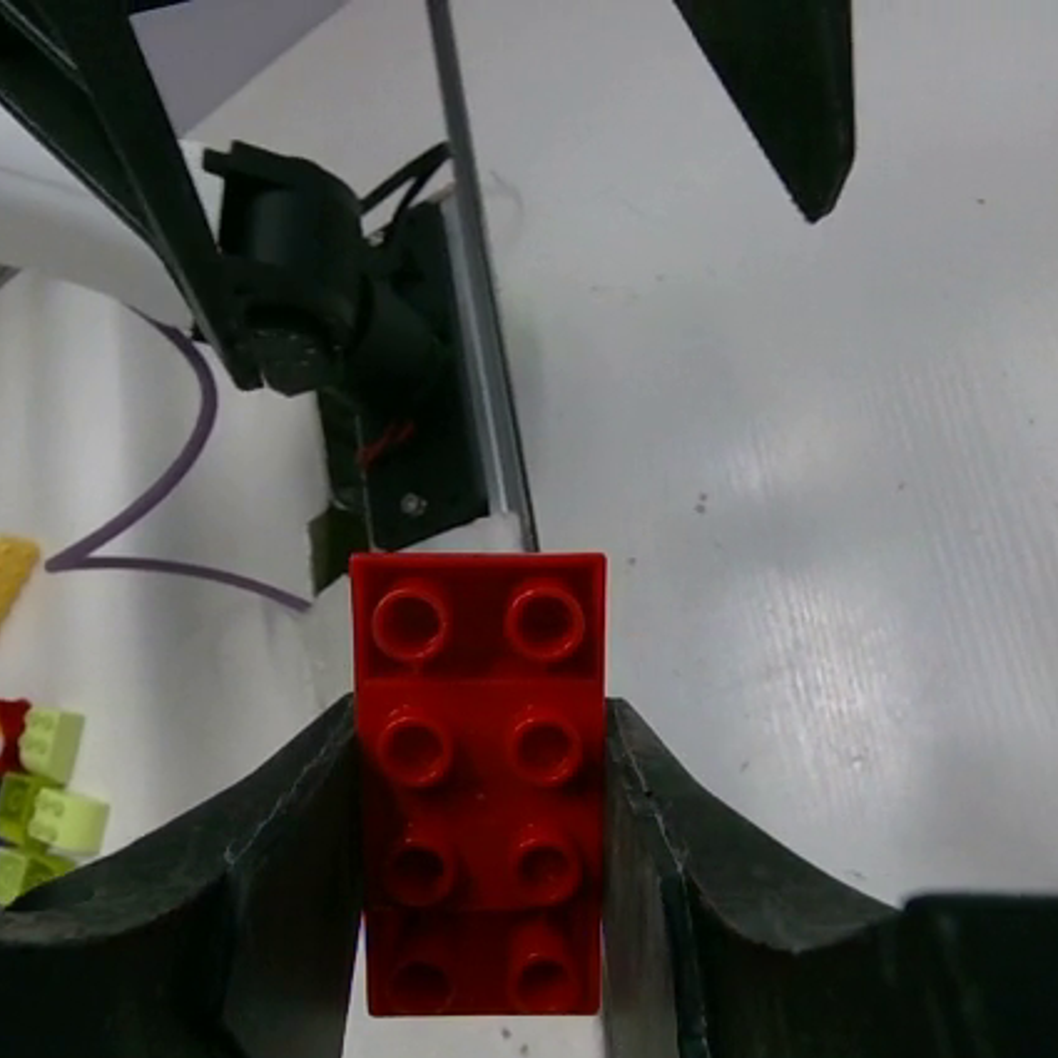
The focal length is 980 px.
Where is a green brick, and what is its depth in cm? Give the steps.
Position in the image: (51, 735)
Edges: (41, 775), (57, 710)
Span in the image = sqrt((57 - 41)^2 + (775 - 710)^2) = 67 px
True span: about 4.4 cm
Distance from the camera = focal length * true span / span in the image = 980 * 4.4 / 67 = 64.4 cm
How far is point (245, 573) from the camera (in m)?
0.594
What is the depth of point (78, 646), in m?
0.679
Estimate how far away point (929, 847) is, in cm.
34.4
